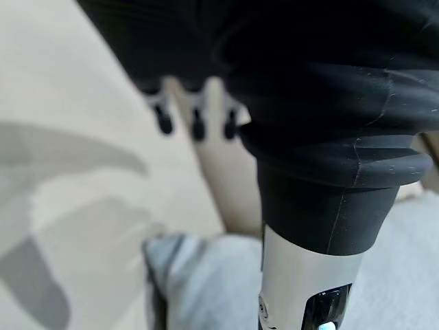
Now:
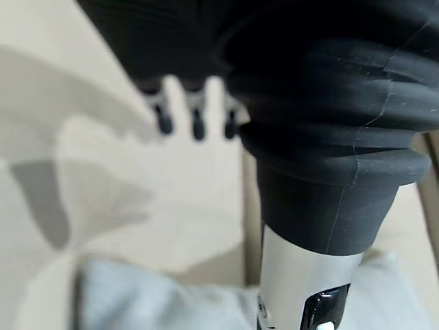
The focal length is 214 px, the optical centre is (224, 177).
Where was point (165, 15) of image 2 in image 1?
on the gripper
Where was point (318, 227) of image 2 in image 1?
on the gripper
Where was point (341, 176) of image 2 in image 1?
on the gripper
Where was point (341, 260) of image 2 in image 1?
on the gripper
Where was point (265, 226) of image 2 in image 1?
on the gripper
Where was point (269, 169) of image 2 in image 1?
on the gripper
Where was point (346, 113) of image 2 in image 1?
on the gripper
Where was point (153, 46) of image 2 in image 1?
on the gripper
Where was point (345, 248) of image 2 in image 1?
on the gripper
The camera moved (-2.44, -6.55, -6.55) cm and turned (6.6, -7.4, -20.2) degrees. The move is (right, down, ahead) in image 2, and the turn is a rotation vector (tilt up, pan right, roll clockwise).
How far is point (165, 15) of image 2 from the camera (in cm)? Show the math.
In image 1: it moves with the camera, so can't triangulate
Depth by eye ≈ 6.7 cm
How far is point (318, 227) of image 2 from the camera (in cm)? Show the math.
In image 1: it moves with the camera, so can't triangulate
Depth by eye ≈ 8.1 cm
